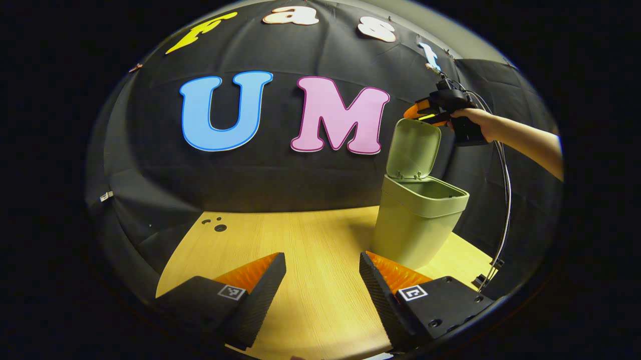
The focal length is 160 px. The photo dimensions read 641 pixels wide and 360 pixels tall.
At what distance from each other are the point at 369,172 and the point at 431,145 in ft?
0.886

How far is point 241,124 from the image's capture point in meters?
0.415

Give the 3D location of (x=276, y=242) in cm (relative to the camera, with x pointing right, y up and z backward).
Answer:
(-15.1, -22.9, -49.2)

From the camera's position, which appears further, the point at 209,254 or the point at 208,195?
the point at 208,195

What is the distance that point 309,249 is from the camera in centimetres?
47.1

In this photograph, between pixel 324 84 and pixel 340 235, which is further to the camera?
pixel 340 235

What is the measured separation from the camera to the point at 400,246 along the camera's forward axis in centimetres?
33.1

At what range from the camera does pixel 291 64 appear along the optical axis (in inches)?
14.62

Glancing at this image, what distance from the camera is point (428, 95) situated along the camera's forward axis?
0.498 metres

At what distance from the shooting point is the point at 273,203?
24.11 inches

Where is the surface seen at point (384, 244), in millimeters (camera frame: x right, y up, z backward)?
(181, -199, -403)

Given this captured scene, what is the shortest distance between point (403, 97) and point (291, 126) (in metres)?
0.452

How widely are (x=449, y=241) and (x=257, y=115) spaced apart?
0.876 meters

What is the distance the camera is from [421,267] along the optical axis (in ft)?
1.180

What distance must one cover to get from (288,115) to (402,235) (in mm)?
491

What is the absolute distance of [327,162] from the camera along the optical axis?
22.06 inches

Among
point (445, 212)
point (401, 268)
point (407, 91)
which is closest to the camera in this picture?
point (401, 268)

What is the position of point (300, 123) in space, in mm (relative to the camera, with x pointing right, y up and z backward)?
(-65, 212, -467)

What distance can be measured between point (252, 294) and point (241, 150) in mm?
495

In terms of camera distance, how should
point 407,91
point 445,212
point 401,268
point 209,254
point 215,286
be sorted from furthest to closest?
1. point 407,91
2. point 209,254
3. point 445,212
4. point 401,268
5. point 215,286

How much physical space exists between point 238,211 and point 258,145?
1.120ft

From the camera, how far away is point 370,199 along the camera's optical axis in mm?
667

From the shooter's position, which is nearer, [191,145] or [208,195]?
[191,145]
